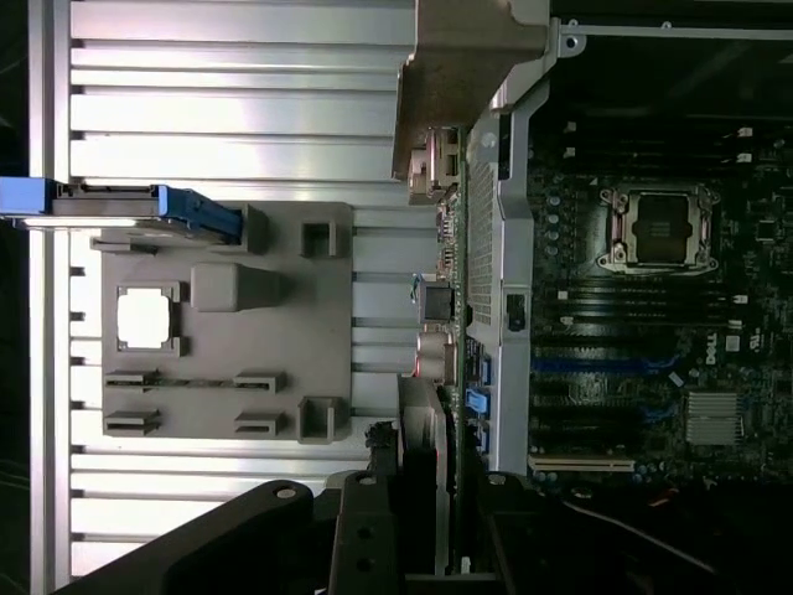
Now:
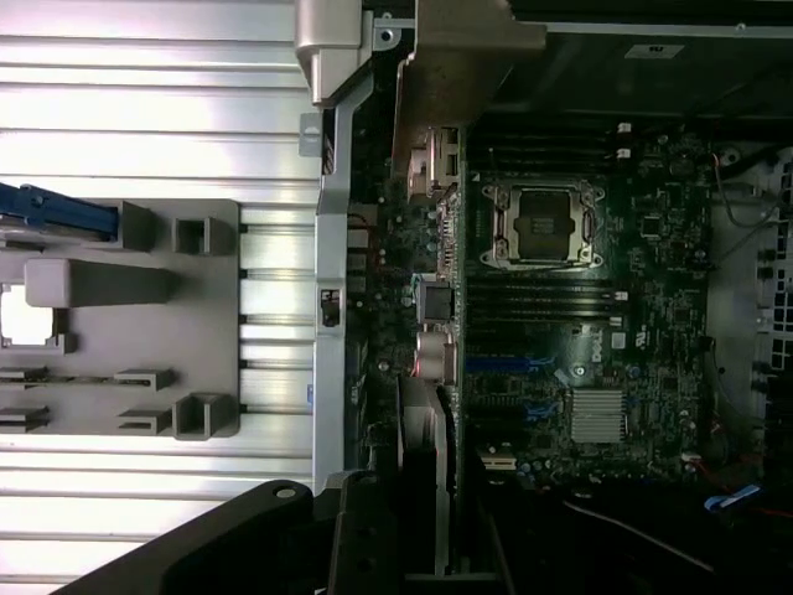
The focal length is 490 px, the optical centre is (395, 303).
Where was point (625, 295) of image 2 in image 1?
[744, 298]
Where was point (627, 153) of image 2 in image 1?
[748, 157]
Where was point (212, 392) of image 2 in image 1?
[326, 395]
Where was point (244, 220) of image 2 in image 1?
[356, 222]
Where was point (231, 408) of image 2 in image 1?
[345, 411]
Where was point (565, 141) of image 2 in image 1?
[682, 146]
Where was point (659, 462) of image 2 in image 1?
[772, 465]
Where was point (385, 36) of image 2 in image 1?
[570, 43]
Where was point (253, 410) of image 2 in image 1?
[361, 414]
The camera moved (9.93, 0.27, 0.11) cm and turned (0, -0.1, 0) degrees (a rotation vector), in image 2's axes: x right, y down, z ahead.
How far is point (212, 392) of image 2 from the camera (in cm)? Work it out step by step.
Same point in image 1: (326, 395)
Lens distortion: small
Corrected for the turn = (326, 395) rotated by (0, 0.1, 0) degrees = (327, 395)
Shift in x = 327 - 212 = 115 px
Pixels from centre = 327 - 395 = -68 px
Depth = (focal length * move right - pixels from centre * move ahead) / shift = (490 * 9.93 - (-68) * 0.11) / 115 = (4865.7 - (-7.48)) / 115 = 4873.18 / 115 = 42.4 cm
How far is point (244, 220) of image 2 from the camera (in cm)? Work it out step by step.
Same point in image 1: (356, 222)
Lens distortion: small
Corrected for the turn = (356, 222) rotated by (0, 0.1, 0) degrees = (357, 222)
Shift in x = 357 - 244 = 113 px
Pixels from centre = 357 - 395 = -38 px
Depth = (focal length * move right - pixels from centre * move ahead) / shift = (490 * 9.93 - (-38) * 0.11) / 113 = (4865.7 - (-4.18)) / 113 = 4869.88 / 113 = 43.1 cm
